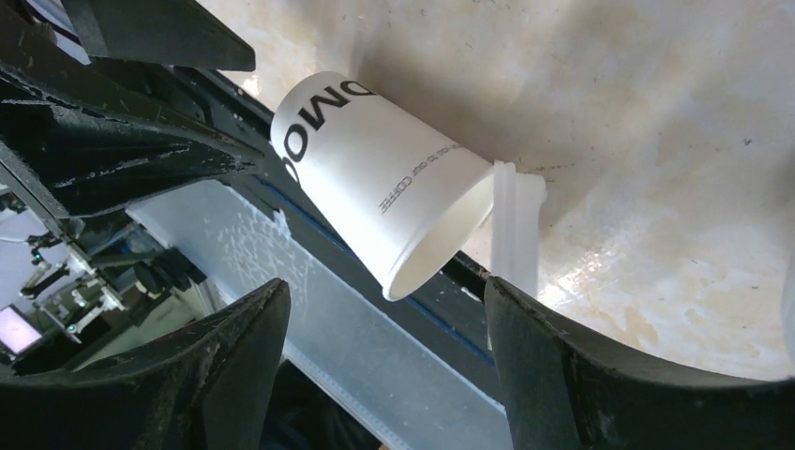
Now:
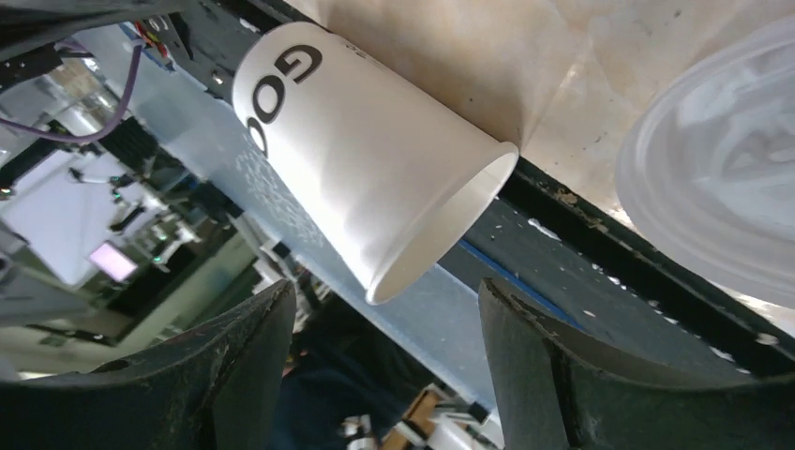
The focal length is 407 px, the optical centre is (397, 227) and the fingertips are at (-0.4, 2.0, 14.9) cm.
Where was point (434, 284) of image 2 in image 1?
[389, 340]
